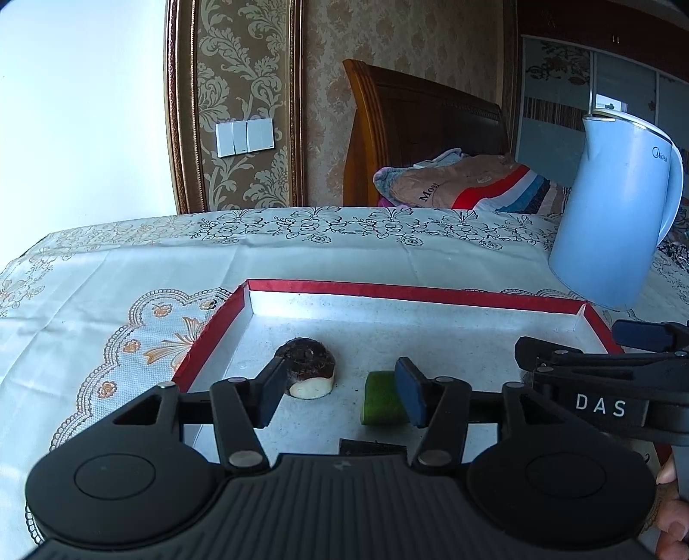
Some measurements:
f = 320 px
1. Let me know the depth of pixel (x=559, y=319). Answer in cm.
Looks like 25.3 centimeters.
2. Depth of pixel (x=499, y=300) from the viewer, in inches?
About 10.0 inches.
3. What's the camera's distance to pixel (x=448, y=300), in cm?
Maybe 25.9 centimeters.
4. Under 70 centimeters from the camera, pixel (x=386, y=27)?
no
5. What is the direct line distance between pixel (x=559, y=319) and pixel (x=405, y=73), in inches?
54.7 inches
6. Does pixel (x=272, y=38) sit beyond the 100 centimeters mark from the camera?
no
